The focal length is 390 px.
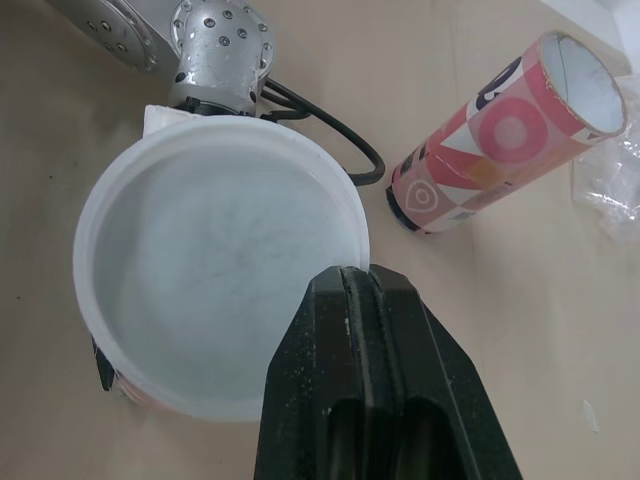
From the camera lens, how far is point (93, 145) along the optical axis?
0.753ft

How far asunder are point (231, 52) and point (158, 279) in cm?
15.1

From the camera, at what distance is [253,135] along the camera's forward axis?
9.6 cm

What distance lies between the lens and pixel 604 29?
2.145ft

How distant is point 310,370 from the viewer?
6.1cm

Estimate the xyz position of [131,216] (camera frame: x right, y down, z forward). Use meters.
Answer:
(-0.046, -0.006, 0.093)

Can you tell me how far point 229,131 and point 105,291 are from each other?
4.6 cm

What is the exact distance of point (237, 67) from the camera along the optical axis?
0.204m

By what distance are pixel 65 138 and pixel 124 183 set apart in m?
0.177

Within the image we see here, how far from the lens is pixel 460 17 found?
1.513 ft

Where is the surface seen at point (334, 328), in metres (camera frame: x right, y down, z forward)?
(0.002, 0.014, 0.065)

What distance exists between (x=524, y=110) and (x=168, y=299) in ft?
0.651

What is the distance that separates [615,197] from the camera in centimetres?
41.0

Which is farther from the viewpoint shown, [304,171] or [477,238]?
[477,238]

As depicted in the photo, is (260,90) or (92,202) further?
(260,90)

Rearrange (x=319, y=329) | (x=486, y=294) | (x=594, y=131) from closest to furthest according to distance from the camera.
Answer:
1. (x=319, y=329)
2. (x=594, y=131)
3. (x=486, y=294)

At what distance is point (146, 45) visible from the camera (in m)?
0.202

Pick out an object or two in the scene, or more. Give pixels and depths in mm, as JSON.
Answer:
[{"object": "white lid", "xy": [216, 290], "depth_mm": 103}]
